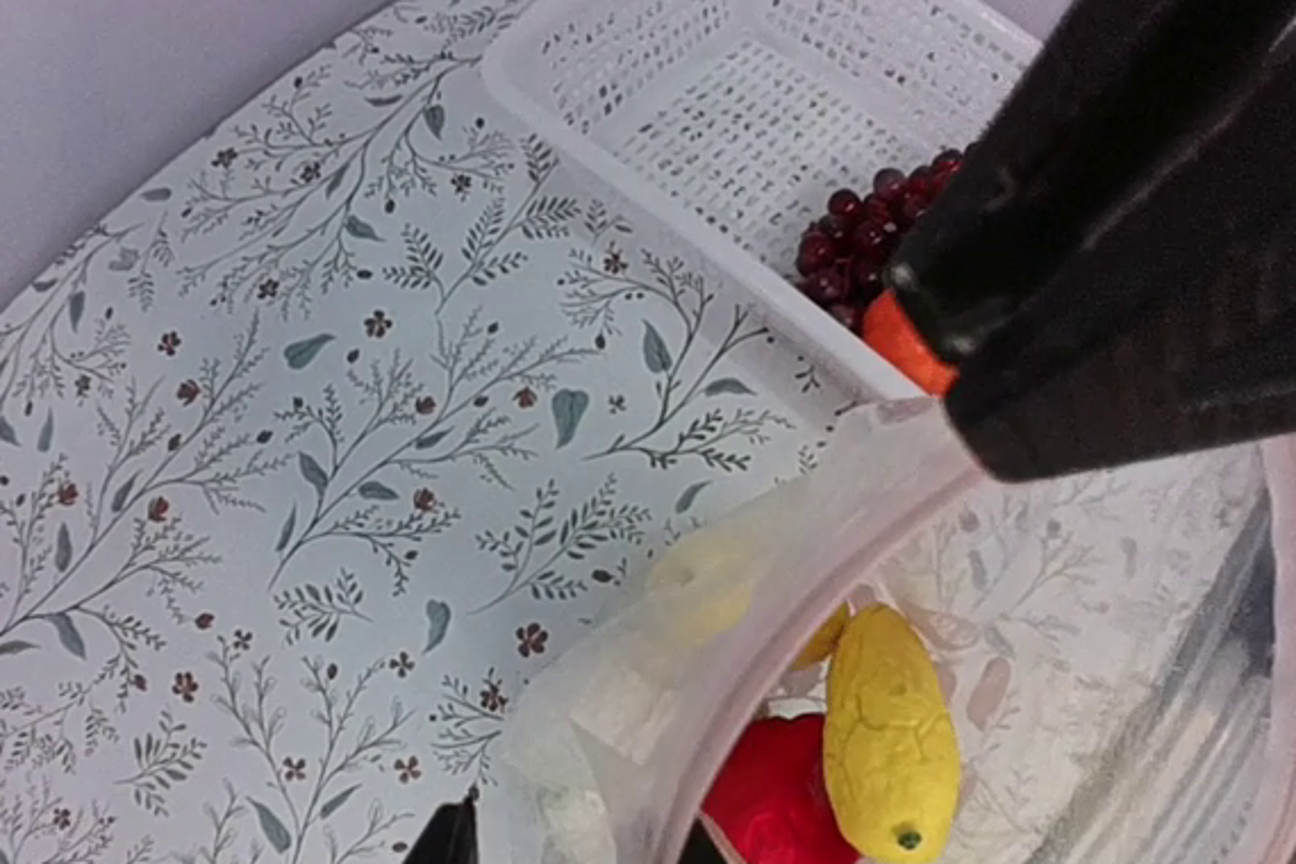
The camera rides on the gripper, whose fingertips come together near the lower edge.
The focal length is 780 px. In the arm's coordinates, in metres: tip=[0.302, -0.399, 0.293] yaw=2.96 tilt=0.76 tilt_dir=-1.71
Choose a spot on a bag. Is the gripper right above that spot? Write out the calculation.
Bag: pixel (1072, 605)
Going straight down, the gripper lands at: (588, 728)
Offset right in the picture ≈ 0.274 m
Offset up in the picture ≈ 0.045 m
Picture right, in the arm's axes = (cos(yaw), sin(yaw)) = (cos(2.96), sin(2.96)) = (-0.984, 0.181)
Picture up, in the arm's axes = (-sin(yaw), cos(yaw)) = (-0.181, -0.984)
Move = offset right · picture right + offset up · picture up = 0.274 · (-0.984, 0.181) + 0.045 · (-0.181, -0.984) = (-0.278, 0.005) m
Target = tip + move = (0.302, -0.399) + (-0.278, 0.005) = (0.024, -0.394) m
Length of the move = √((-0.278)² + 0.005²) = 0.278 m
Lined up (within 0.02 m)? 0.278 ≥ 0.02, so no
